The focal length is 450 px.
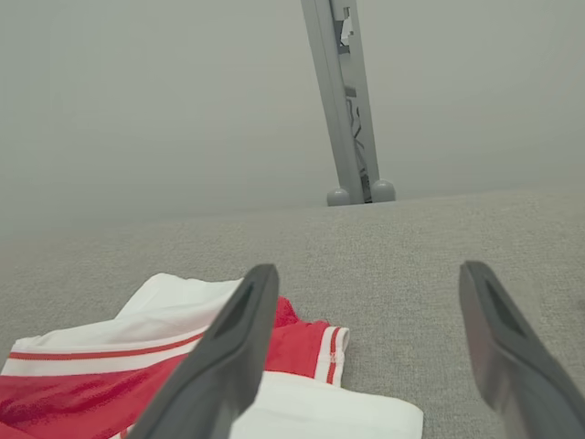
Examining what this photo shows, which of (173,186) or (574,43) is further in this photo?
(173,186)

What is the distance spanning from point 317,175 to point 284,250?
37.8 cm

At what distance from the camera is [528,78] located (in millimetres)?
596

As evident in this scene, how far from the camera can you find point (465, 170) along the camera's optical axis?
69.1cm

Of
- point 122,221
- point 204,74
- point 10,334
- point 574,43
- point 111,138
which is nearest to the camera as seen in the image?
point 10,334

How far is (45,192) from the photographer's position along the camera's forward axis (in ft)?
2.83

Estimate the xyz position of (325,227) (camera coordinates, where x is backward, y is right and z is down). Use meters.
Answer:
(-0.404, 0.029, 0.007)

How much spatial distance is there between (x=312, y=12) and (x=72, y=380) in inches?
20.78

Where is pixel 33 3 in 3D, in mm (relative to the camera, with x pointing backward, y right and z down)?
(-687, -356, -299)

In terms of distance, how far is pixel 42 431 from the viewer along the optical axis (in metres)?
0.26

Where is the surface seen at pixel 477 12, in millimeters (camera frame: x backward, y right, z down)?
(-572, 241, -273)

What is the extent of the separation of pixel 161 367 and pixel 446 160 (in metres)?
0.55

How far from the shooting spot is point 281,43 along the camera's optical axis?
64.5cm

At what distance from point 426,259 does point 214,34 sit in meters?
0.49

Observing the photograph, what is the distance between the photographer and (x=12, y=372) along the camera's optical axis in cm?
27.6

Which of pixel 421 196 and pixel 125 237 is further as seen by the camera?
pixel 421 196

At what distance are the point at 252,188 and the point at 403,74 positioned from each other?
0.31 meters

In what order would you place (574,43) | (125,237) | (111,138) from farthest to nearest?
(111,138) → (574,43) → (125,237)

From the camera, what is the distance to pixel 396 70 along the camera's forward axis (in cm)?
63.7

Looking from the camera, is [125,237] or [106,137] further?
[106,137]

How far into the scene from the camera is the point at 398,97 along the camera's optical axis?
0.66m

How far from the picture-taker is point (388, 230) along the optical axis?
14.73 inches

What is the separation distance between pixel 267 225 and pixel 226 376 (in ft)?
1.16
